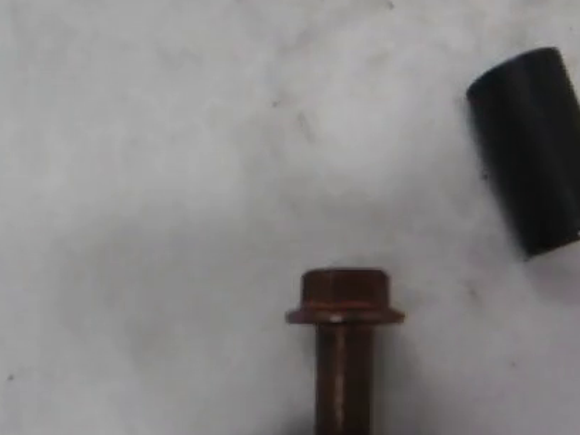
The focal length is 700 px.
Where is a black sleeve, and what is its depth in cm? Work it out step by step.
Position in the image: (545, 151)
Edge pixels: (503, 63), (572, 242)
Size in pixels = √((572 - 503)² + (242 - 63)²) = 192 px
Actual size ≈ 3.2 cm
Distance from the camera = focal length × actual size / size in pixels = 700 × 3.2 / 192 = 11.7 cm
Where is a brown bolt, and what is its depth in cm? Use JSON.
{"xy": [343, 405], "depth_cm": 11.3}
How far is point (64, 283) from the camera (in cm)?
12.0
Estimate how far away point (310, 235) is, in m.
0.127
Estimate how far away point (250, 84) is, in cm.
12.8
